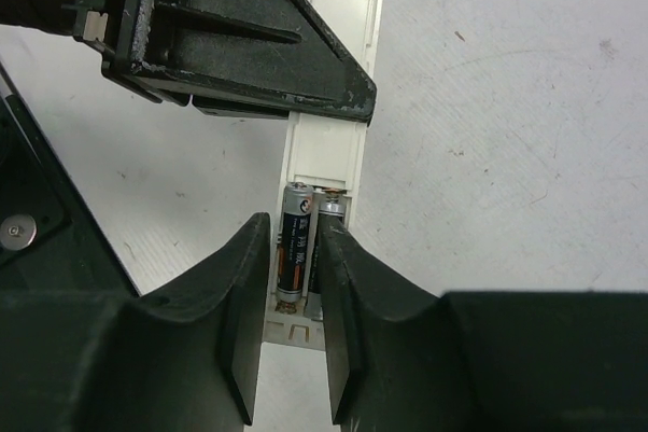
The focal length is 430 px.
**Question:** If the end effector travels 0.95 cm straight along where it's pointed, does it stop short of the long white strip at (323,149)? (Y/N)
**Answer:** Y

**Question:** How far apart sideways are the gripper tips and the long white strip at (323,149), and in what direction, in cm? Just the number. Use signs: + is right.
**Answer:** +1.1

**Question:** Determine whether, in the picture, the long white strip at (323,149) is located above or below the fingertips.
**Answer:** above

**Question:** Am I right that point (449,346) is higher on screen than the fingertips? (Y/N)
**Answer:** N

